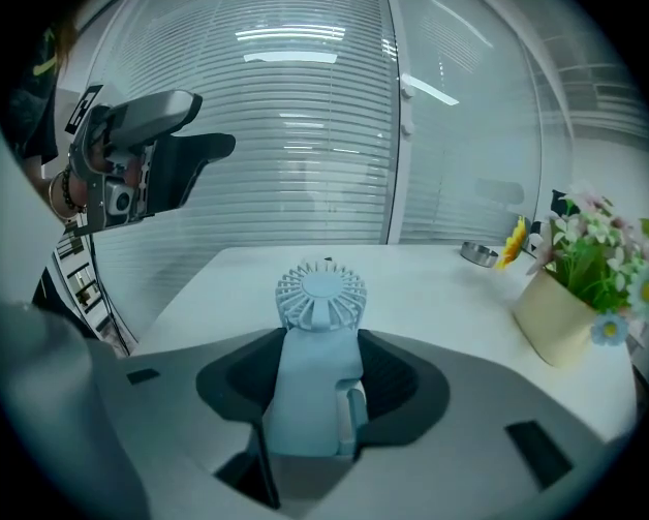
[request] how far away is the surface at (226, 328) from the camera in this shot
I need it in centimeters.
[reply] 12.9 centimeters.
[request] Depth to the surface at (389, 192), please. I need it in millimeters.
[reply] 342 millimeters.
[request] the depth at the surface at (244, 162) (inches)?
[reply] 10.9 inches.
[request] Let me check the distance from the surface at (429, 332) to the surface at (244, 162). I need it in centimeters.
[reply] 42.2 centimeters.
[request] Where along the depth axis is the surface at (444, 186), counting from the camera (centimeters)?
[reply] 33.9 centimeters.
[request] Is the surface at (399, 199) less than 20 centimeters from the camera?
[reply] No.
